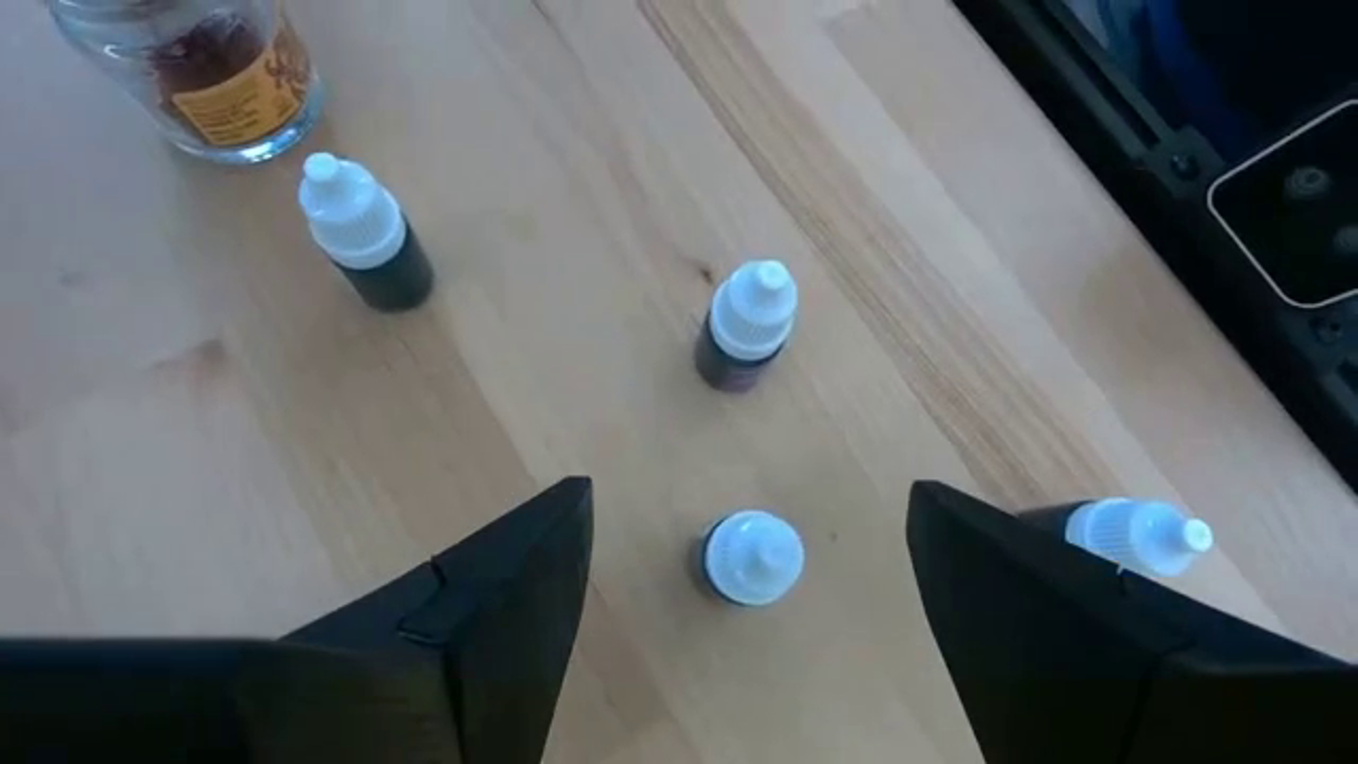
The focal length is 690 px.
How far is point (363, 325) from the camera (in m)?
0.17
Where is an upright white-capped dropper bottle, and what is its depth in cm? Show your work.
Location: (752, 557)
Opposite edges: (751, 510), (751, 605)
Apparent size = 605 - 510 = 95 px
Physical size ~ 1.7 cm
Depth = focal length * physical size / apparent size = 690 * 1.7 / 95 = 12.3 cm
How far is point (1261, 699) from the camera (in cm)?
4.8
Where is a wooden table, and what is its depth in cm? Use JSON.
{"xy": [192, 425], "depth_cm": 15.7}
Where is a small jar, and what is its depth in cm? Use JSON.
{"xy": [196, 68], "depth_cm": 14.7}
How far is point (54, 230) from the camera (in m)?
0.17
